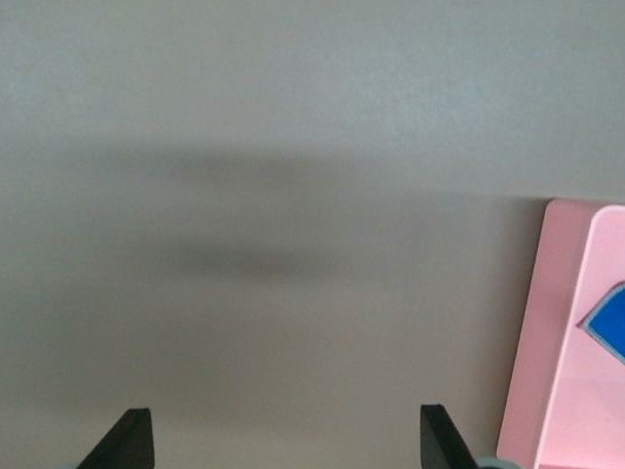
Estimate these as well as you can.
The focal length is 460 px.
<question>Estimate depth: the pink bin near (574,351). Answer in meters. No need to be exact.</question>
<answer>It's about 0.47 meters away.</answer>
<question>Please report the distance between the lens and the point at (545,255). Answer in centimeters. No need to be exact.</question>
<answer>Around 42 centimeters.</answer>
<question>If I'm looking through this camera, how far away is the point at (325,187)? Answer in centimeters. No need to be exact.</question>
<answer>Maybe 45 centimeters.</answer>
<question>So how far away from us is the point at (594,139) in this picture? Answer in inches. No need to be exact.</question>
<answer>17 inches, roughly.</answer>
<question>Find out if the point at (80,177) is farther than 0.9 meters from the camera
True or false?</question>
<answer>false</answer>
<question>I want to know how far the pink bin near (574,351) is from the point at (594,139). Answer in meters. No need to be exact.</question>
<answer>About 0.22 meters, straight-line.</answer>
